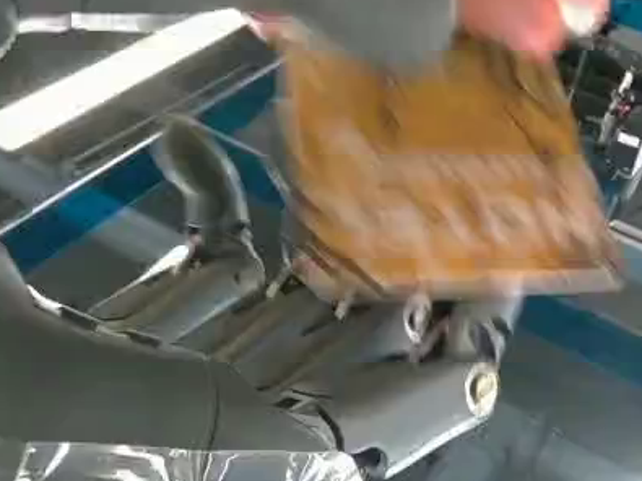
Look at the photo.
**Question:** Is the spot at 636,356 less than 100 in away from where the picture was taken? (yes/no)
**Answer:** Yes.

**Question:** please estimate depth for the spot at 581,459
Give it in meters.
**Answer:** 2.13 m.

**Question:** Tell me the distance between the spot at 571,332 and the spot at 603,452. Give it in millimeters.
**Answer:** 401 mm.

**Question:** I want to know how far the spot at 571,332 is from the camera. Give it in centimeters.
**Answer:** 231 cm.

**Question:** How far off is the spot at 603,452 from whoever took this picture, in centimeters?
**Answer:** 214 cm.

